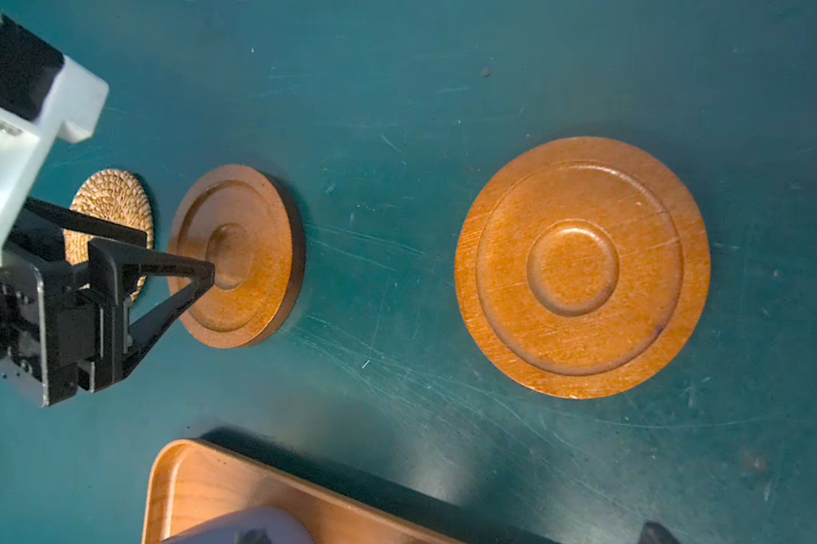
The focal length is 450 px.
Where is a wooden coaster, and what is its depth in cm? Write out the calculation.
Location: (581, 265)
Edge pixels: (455, 267), (708, 267)
Apparent size = 708 − 455 = 253 px
True size ≈ 10.9 cm
Depth = focal length × true size / apparent size = 450 × 10.9 / 253 = 19.4 cm
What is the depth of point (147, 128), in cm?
34.1
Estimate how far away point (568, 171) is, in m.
0.208
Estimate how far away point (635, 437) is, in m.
0.199
